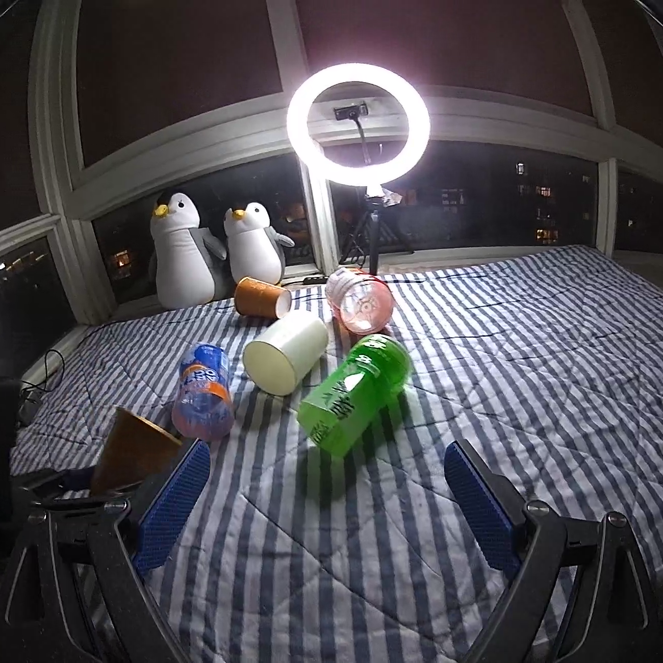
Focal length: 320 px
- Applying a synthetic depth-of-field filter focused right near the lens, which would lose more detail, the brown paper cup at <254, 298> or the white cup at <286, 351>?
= the brown paper cup
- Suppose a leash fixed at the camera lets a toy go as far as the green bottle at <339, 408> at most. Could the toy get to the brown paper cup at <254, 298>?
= no
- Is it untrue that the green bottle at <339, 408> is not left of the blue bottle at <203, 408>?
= no
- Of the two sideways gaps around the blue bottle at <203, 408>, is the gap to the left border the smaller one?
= yes
